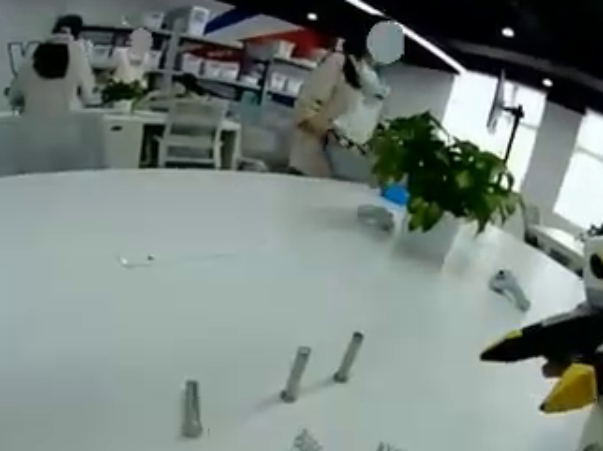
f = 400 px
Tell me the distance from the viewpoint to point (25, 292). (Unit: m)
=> 0.395 metres
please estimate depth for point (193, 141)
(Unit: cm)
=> 308.6 centimetres
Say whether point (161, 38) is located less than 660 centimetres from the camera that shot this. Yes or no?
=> Yes
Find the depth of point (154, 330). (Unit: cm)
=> 39.8 centimetres
